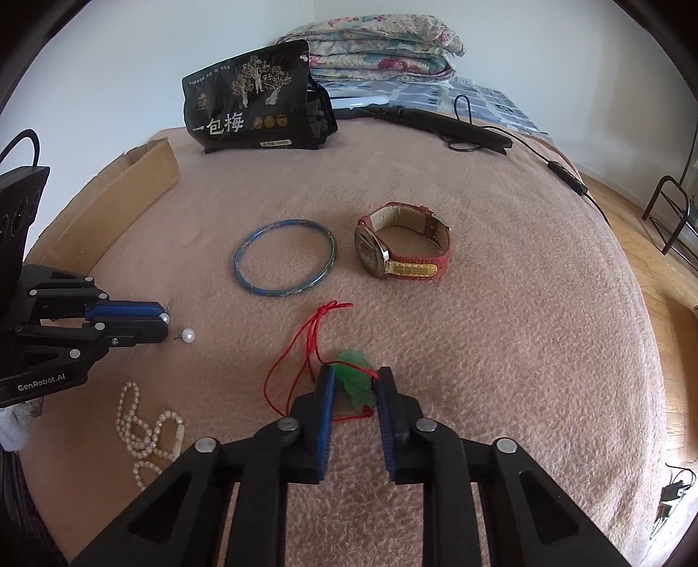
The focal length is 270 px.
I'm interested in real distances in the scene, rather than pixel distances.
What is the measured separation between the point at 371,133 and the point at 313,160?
0.11 metres

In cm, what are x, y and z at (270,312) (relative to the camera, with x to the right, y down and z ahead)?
(-4.5, 0.5, 14.8)

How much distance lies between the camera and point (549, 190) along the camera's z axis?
0.23m

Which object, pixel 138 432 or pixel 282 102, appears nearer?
pixel 138 432

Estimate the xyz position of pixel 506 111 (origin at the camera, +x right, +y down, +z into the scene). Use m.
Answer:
(0.473, -0.583, 0.558)

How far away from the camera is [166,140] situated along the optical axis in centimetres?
23.0

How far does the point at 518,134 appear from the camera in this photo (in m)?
0.34

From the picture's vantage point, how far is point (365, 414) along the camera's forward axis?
0.11 metres

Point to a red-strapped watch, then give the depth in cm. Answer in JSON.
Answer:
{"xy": [404, 247], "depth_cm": 17.0}

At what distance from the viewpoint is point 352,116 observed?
36.3cm

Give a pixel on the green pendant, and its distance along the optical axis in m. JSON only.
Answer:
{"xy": [357, 386], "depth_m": 0.119}

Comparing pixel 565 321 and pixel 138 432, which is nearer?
pixel 138 432

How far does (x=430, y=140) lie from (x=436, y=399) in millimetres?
323

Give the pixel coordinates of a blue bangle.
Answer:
(286,257)

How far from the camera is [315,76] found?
803mm

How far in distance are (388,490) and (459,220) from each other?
0.598ft

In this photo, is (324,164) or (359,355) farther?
(324,164)

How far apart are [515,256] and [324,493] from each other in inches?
7.27

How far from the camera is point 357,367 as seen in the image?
0.12 meters

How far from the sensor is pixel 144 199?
23.7 centimetres

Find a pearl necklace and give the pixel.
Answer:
[146,430]
